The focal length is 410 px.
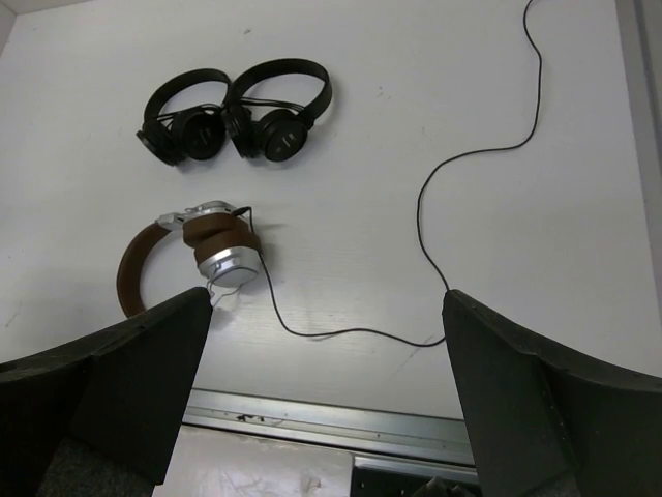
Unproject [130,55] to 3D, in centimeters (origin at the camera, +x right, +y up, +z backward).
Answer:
(-37.3, 33.9, -71.6)

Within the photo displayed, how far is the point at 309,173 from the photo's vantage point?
1.779ft

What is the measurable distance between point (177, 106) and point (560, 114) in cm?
55.2

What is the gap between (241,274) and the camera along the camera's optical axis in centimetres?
47.7

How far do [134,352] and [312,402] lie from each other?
387 millimetres

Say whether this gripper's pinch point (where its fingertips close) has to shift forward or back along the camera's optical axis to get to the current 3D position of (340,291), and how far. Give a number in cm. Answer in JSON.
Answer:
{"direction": "forward", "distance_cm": 33.3}

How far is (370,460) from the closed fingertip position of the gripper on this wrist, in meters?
0.34

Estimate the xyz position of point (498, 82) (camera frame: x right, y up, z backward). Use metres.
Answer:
(0.201, 0.207, -0.512)

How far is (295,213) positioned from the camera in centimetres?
52.9

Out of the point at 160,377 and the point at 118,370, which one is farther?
the point at 160,377

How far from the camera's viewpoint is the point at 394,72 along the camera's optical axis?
0.56m

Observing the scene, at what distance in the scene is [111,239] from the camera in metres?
0.60

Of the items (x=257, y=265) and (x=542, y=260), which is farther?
(x=257, y=265)

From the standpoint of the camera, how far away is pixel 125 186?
62.1cm

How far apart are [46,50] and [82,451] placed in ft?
3.22

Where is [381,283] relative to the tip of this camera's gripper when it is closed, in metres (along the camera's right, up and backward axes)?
(0.053, -0.025, -0.323)

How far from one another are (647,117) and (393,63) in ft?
1.03

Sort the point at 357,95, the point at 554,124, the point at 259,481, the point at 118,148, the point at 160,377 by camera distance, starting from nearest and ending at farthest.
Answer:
the point at 160,377
the point at 259,481
the point at 554,124
the point at 357,95
the point at 118,148

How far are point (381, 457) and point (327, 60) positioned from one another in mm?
525

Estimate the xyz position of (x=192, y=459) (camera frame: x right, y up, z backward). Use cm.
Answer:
(-16.8, -24.4, -46.0)

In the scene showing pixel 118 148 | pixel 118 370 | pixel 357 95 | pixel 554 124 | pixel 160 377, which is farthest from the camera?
pixel 118 148

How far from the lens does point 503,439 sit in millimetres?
94

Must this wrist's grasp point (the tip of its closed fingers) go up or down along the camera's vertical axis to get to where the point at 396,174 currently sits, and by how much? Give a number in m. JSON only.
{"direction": "up", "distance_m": 0.108}

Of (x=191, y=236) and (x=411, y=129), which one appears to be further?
(x=411, y=129)

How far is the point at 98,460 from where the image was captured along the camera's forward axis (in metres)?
0.08

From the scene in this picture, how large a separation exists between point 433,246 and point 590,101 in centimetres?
25.4

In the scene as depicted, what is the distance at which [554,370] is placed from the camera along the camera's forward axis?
7.4 cm
